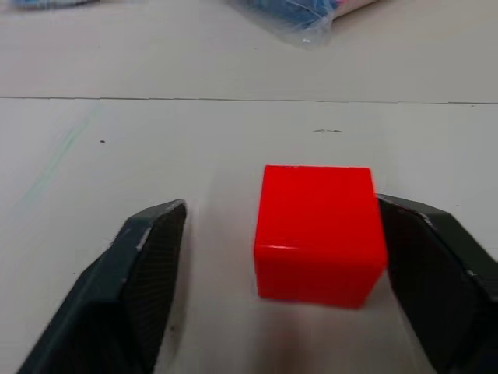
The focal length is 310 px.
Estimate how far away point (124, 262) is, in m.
0.062
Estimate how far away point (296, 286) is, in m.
0.084
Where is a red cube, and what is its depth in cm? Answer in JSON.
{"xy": [320, 253], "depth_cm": 7.3}
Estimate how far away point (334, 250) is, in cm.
7.3
